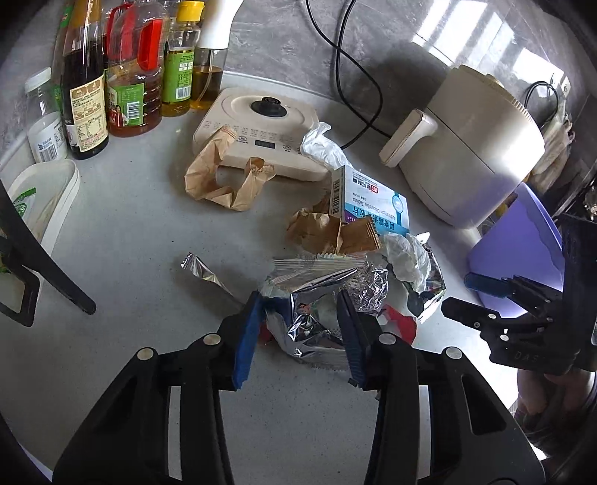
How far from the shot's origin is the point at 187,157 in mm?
236

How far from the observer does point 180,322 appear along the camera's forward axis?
0.461 feet

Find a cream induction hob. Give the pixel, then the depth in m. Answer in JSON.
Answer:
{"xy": [261, 131], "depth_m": 0.267}

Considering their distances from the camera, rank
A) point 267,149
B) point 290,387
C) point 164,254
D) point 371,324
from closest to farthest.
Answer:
point 371,324, point 290,387, point 164,254, point 267,149

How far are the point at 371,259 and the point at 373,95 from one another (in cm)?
36.5

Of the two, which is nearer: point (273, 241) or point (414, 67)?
point (273, 241)

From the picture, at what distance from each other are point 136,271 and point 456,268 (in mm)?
396

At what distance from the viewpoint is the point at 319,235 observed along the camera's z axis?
0.20 meters

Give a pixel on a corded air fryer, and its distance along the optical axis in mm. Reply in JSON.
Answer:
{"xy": [478, 149], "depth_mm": 236}

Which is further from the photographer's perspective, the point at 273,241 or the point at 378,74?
the point at 378,74

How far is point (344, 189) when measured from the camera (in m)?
0.21

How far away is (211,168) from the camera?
21.0cm

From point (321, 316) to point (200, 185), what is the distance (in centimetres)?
16.2

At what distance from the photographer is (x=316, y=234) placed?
19.7cm

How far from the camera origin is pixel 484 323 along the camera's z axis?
4.78 inches

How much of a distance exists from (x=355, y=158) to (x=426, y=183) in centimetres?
12.7

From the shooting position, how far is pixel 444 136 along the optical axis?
0.913 feet

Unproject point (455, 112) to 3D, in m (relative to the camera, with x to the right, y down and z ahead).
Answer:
(0.244, -0.196, 0.253)

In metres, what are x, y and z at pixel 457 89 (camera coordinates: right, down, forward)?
(0.255, -0.240, 0.242)
